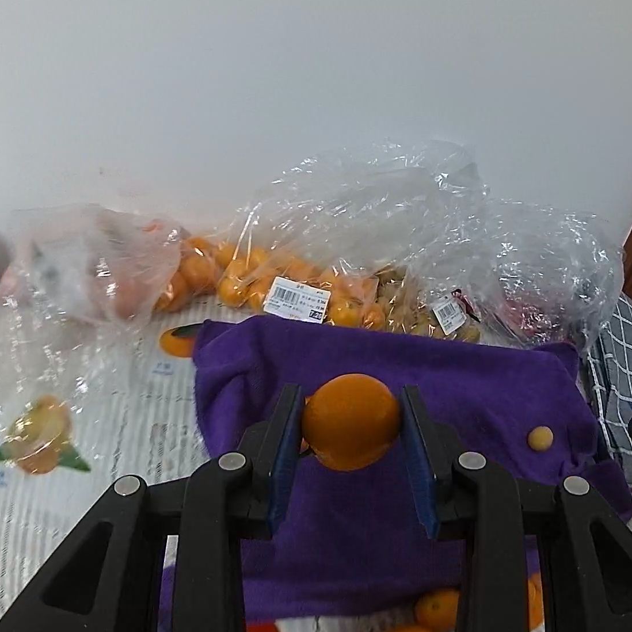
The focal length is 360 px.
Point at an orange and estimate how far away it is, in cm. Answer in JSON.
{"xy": [351, 420], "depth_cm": 10.5}
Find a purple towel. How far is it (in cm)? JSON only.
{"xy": [351, 549], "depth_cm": 18.1}
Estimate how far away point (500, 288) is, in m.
0.39
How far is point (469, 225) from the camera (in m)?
0.38
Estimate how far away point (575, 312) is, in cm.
36.6
